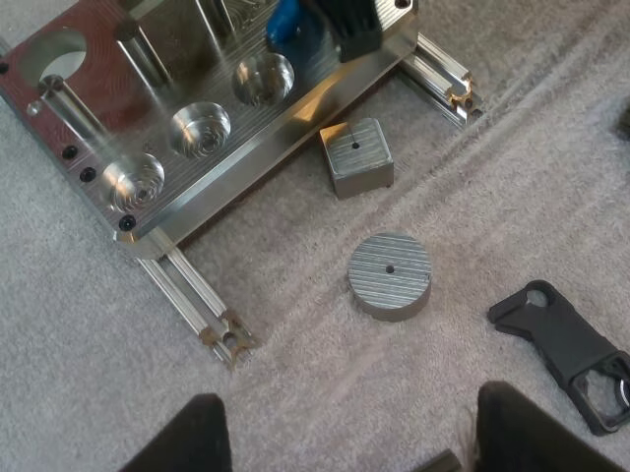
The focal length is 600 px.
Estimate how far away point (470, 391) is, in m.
0.351
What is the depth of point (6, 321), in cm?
41.0
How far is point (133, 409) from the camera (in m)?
0.375
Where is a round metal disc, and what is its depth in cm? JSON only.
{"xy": [391, 274], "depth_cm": 35.5}
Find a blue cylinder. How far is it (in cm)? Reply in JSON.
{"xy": [287, 22], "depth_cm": 38.2}
